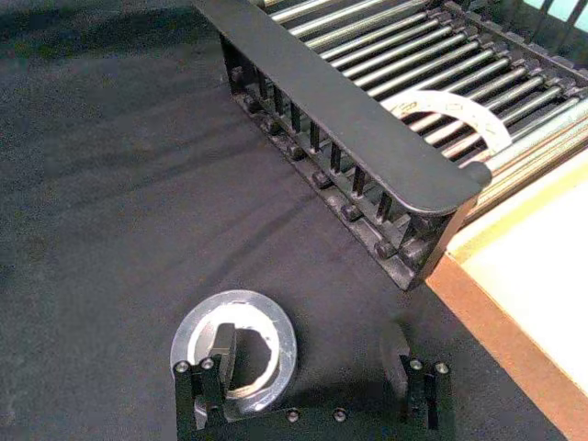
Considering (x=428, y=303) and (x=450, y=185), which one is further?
(x=428, y=303)

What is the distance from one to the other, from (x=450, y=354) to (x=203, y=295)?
0.139 metres

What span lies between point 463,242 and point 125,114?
0.282 m

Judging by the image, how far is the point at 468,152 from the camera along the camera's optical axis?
0.847 ft

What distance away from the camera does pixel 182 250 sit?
230 millimetres

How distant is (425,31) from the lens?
0.341 m

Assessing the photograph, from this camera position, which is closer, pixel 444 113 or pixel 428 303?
pixel 428 303

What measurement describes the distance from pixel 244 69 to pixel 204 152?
0.244 feet

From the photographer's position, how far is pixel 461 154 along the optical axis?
256 millimetres

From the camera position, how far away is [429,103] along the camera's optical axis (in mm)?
264

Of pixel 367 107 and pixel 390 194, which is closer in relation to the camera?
pixel 390 194

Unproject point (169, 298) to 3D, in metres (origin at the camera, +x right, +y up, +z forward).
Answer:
(-0.074, -0.042, 0.212)

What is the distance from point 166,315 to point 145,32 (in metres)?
0.323

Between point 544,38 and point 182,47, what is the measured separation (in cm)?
32.8

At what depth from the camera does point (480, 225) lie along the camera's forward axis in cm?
18.3

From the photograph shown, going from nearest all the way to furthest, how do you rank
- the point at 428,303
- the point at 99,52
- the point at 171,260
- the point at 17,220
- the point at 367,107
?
the point at 367,107 < the point at 428,303 < the point at 171,260 < the point at 17,220 < the point at 99,52

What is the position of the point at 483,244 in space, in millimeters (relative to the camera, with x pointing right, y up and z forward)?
(109, -11, 210)

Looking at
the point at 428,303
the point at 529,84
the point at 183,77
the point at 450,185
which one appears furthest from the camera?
the point at 183,77

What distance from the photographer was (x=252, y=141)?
0.281 m

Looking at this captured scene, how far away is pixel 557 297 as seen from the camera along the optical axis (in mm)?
199

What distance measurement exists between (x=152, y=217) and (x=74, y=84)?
18.9cm

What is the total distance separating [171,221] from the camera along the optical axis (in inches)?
9.53

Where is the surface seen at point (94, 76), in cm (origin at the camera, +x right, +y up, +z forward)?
(-19.2, 14.2, 34.0)
